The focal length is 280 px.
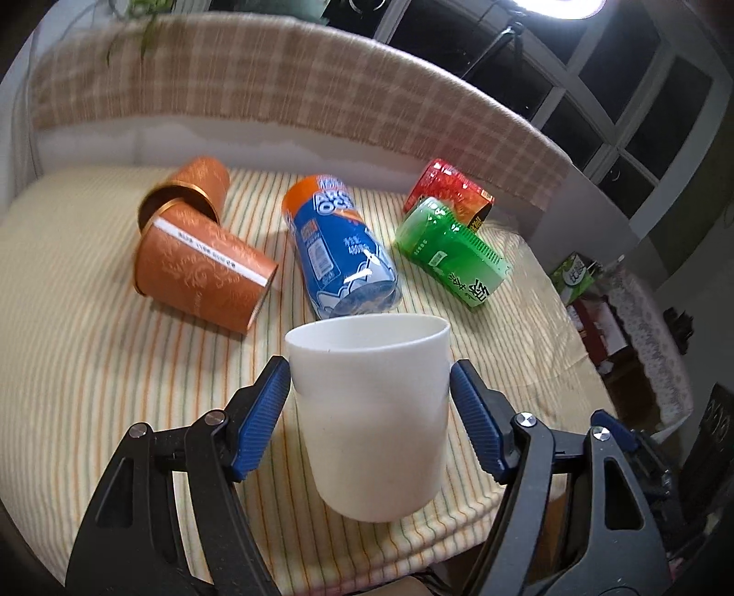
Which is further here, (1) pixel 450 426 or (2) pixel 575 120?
(2) pixel 575 120

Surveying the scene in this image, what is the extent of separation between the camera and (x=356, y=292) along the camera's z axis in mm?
177

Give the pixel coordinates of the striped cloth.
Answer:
(92,349)

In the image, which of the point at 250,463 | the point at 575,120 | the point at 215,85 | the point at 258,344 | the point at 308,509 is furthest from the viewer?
the point at 575,120

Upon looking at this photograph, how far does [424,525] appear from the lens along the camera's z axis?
13.9 cm

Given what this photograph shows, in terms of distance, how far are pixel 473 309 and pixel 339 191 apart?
18.8 cm

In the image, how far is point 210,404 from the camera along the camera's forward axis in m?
0.146

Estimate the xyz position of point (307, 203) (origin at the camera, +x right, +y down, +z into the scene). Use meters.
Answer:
(-0.049, -0.071, 0.217)

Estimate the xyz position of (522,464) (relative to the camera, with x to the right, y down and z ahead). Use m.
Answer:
(0.040, 0.045, 0.055)

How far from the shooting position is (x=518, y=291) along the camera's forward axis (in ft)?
1.150

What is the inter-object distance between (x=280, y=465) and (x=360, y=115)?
363mm

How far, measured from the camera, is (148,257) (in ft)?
0.420

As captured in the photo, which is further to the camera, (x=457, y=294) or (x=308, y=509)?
(x=457, y=294)

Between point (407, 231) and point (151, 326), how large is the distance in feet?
0.803

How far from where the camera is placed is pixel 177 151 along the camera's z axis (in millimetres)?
274

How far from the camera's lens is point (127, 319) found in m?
0.149

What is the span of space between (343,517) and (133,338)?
0.182m

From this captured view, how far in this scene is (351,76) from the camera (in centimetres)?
25.8
